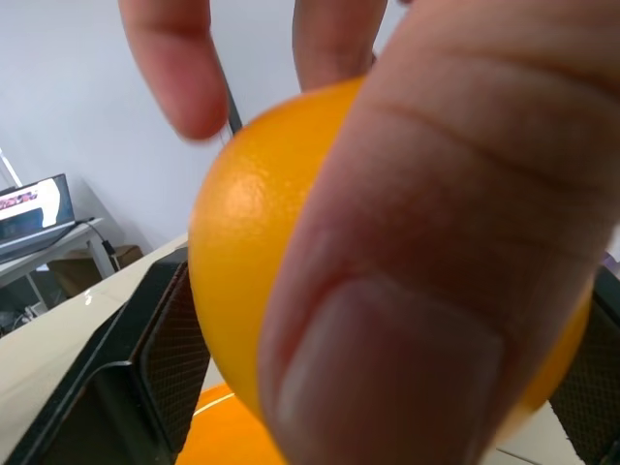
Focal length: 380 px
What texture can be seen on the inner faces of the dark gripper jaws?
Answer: A fine grid-like texture
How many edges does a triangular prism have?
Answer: A triangular prism has nine edges.
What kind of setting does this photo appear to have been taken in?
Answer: Indoors, in a room with pale walls
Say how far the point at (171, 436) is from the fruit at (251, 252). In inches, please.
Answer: 1.4 in
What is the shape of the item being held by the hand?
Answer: It is round, like a ball.
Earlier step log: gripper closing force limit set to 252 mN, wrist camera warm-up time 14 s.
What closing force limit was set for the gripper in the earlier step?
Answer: The closing force limit was set to 252 mN.
